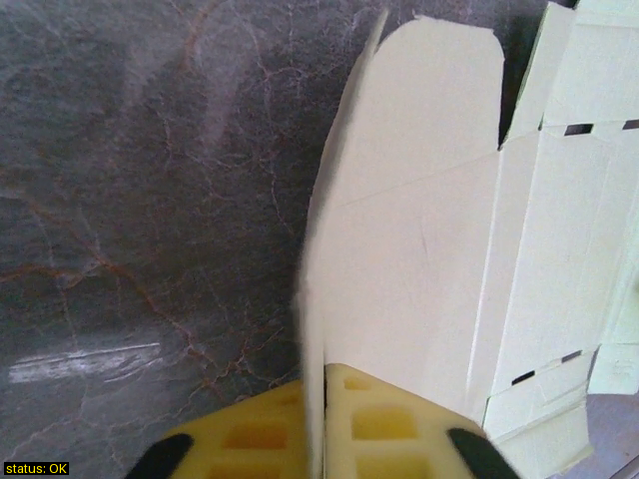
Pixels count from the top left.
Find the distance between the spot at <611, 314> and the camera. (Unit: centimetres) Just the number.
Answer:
25.8
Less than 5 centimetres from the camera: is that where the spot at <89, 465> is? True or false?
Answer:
False.
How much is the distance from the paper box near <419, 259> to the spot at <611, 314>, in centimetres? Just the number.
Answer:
20.1
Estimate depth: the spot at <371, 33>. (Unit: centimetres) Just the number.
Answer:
11.2
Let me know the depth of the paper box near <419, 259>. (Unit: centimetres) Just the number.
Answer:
14.4
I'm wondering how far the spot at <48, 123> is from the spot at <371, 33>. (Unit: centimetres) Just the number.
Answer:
8.5
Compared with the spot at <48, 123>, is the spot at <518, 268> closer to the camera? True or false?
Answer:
False.
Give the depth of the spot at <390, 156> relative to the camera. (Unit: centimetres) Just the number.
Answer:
12.3
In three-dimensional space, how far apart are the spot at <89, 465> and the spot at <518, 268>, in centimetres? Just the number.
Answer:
18.6
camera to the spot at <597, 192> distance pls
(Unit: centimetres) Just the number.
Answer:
20.7
